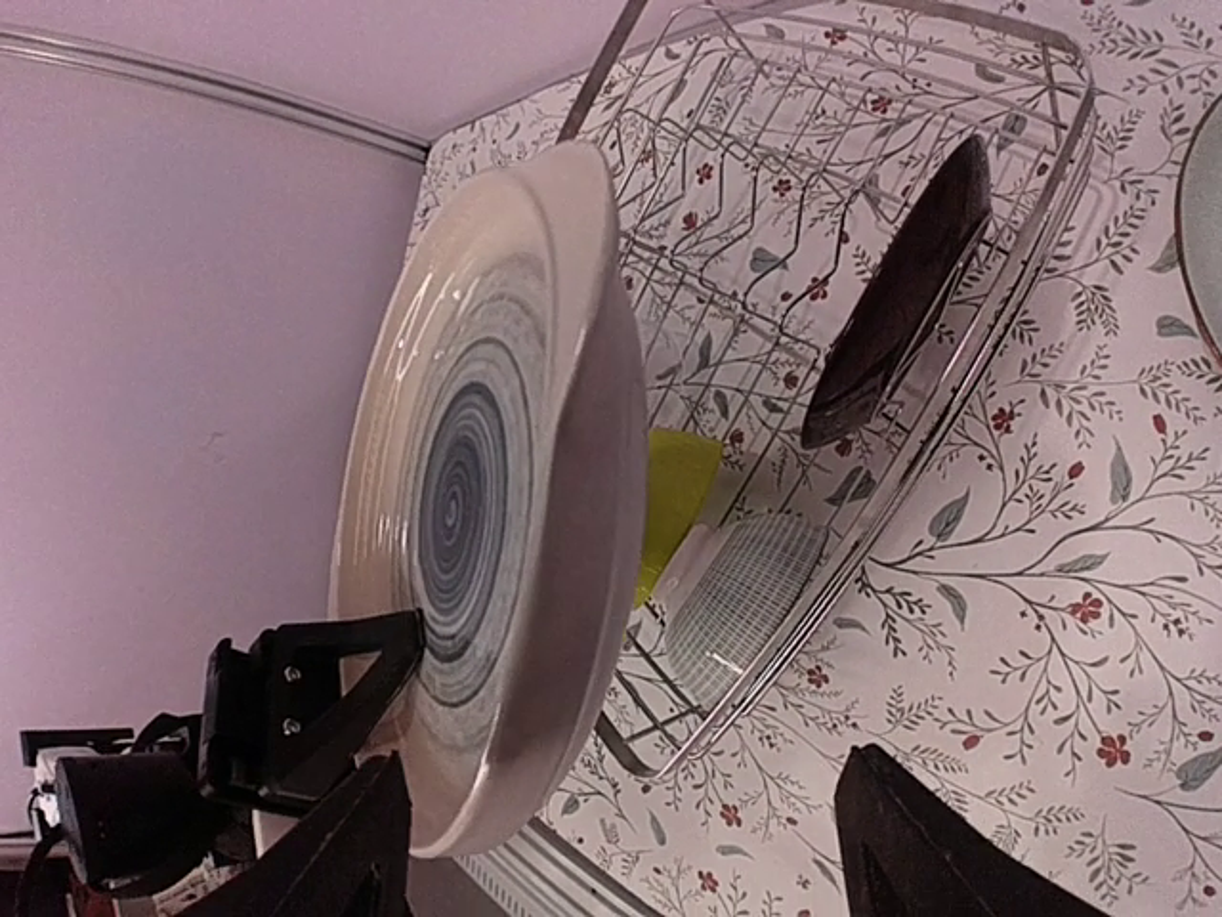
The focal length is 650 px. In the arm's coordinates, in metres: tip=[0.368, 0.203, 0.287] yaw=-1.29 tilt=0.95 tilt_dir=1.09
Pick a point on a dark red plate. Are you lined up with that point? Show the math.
Dark red plate: pixel (898, 285)
Going straight down, the gripper lands at: (1005, 608)
Gap right in the picture ~ 0.006 m (measured in the arm's xy plane; from this camera angle, the point appears left of the landing spot)
Gap up in the picture ~ 0.121 m
Picture right, in the arm's axes = (cos(yaw), sin(yaw)) = (cos(-1.29), sin(-1.29)) = (0.277, -0.961)
Picture up, in the arm's axes = (-sin(yaw), cos(yaw)) = (0.961, 0.277)
Move = gap right * picture right + gap up * picture up = 0.006 * (0.277, -0.961) + 0.121 * (0.961, 0.277) = (0.118, 0.028) m
Goal = tip + move = (0.368, 0.203) + (0.118, 0.028) = (0.486, 0.231) m
Distance to move = sqrt(0.118**2 + 0.028**2) = 0.121 m
Lined up (within 0.02 m)? 0.121 >= 0.02, so no
